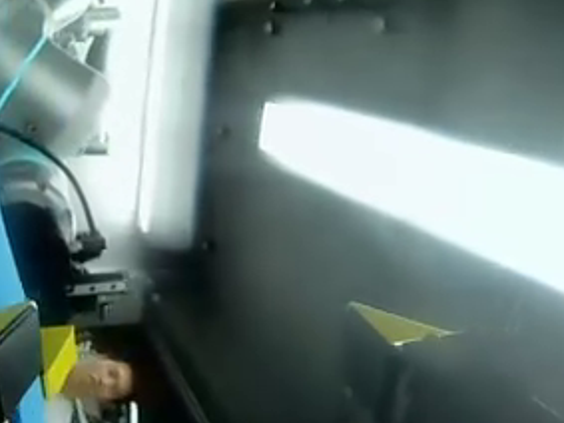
Estimate the distance from the camera to pixel column 124, row 66. (Unit: feet)
14.0
Camera-to-pixel column 196, row 352 range? (Unit: feet)
14.7
Which lies at a shorter distance from the camera: pixel column 427, row 158 or pixel column 333, row 382?
pixel column 427, row 158
Which one is more distant from the lens: pixel column 278, row 36 or pixel column 172, row 208?
pixel column 172, row 208
Tell me the distance from the viewpoint to pixel column 240, row 50. (Unit: feet)
14.7
